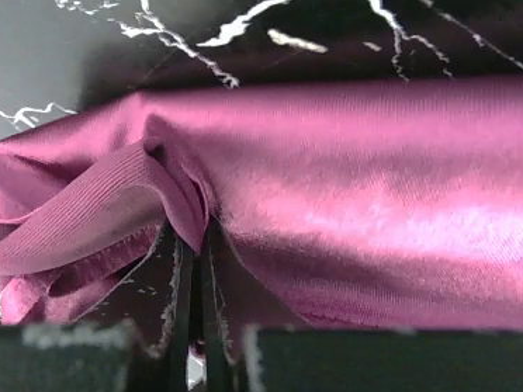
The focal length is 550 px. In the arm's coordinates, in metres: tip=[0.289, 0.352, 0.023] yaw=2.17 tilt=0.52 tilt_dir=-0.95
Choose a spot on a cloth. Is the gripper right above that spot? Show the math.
Cloth: pixel (475, 201)
Going straight down, the gripper lands at: (219, 202)
Gap right in the picture ≈ 0.055 m
Gap up in the picture ≈ 0.048 m
Picture right, in the arm's axes = (cos(yaw), sin(yaw)) = (cos(2.17), sin(2.17)) = (-0.564, 0.826)
Picture up, in the arm's axes = (-sin(yaw), cos(yaw)) = (-0.826, -0.564)
Move = gap right × picture right + gap up × picture up = 0.055 × (-0.564, 0.826) + 0.048 × (-0.826, -0.564) = (-0.071, 0.018) m
Goal = tip + move = (0.289, 0.352) + (-0.071, 0.018) = (0.218, 0.370) m
Distance to move = √((-0.071)² + 0.018²) = 0.073 m
Lined up (within 0.02 m)? 0.073 ≥ 0.02, so no
